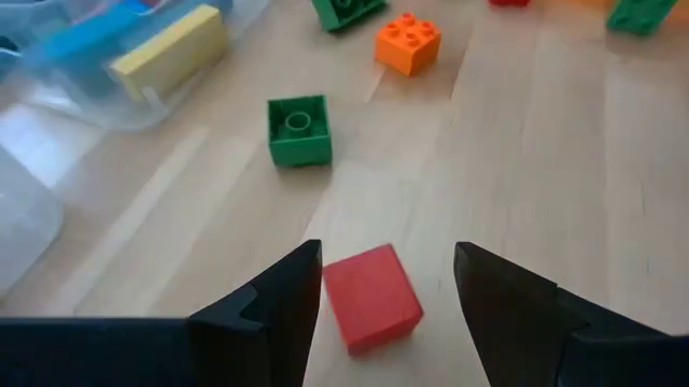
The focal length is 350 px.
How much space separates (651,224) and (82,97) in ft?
1.077

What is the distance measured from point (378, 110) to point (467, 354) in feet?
0.472

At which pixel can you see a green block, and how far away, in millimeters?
(298,132), 180 millimeters

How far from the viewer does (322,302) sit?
0.507ft

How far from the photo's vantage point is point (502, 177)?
189 mm

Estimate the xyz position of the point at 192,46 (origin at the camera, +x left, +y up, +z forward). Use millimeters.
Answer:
(99, 96, 219)

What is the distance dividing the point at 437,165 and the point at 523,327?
13.4cm

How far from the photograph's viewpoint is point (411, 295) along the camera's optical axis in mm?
127

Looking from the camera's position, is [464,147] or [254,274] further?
[464,147]

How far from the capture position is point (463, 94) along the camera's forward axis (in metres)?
0.224

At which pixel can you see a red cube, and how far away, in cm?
(371, 296), 12.7 cm

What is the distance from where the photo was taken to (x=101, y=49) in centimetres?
20.4

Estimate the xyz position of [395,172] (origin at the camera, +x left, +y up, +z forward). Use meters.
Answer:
(-0.026, 0.014, 0.192)

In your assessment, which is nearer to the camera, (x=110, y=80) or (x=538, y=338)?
(x=538, y=338)

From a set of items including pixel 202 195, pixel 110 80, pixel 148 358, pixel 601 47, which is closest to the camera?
pixel 148 358

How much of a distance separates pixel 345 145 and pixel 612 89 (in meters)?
0.181

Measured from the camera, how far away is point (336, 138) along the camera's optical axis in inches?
8.11

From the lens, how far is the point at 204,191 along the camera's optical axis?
0.186 meters

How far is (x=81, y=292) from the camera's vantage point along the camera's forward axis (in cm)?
15.8

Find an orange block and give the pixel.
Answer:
(408,44)
